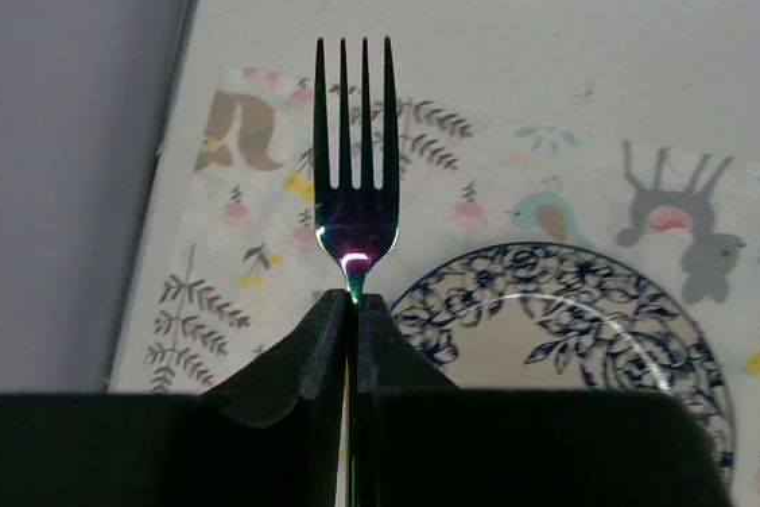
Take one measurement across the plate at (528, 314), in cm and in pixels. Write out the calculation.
Physical size ≈ 18.2 cm
Edge pixels: (419, 280), (727, 391)
Size in the image = √((727 − 419)² + (391 − 280)²) = 327 px
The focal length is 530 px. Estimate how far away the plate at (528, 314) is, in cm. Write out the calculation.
Depth = focal length × physical size ÷ size in the image = 530 × 18.2 ÷ 327 = 29.5 cm
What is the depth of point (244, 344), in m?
0.361
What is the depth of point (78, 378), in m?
0.395
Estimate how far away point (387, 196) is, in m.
0.139
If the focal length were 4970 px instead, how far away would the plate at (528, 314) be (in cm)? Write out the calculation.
Depth = focal length × physical size ÷ size in the image = 4970 × 18.2 ÷ 327 = 276.6 cm
